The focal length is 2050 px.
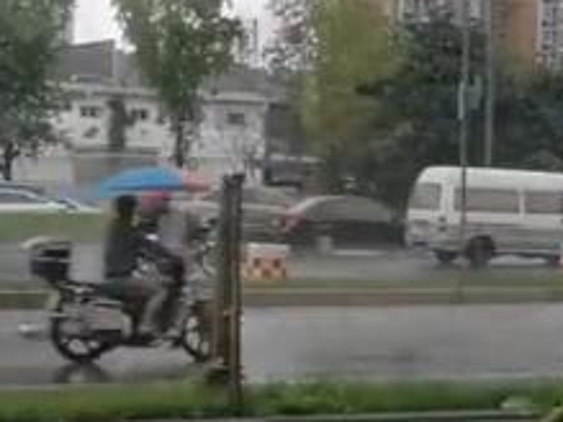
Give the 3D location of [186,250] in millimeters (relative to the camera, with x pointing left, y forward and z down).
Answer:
(826, 17959, 348)

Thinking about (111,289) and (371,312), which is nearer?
(111,289)

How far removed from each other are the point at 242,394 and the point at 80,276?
13.4 feet

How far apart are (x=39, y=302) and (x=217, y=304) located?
4.29 metres

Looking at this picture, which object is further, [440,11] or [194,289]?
[440,11]

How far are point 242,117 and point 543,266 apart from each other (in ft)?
13.6

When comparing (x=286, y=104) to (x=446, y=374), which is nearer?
(x=446, y=374)

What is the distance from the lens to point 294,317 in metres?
21.7

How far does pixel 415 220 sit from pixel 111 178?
4212mm

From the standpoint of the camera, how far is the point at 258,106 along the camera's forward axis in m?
21.9

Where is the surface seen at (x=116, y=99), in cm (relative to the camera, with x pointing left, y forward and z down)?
(167, 2109, -114)

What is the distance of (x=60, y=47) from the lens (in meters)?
20.4

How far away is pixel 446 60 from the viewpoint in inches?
898

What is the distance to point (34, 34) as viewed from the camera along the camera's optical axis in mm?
20144

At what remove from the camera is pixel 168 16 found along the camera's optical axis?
21.5 metres

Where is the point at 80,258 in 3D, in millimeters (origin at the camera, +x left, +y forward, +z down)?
(1790, 18503, 427)

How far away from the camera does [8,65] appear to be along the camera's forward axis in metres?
20.1

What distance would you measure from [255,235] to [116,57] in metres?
2.51

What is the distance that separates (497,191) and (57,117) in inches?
205

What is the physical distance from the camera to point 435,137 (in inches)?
894

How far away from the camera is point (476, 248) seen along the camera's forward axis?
75.8ft
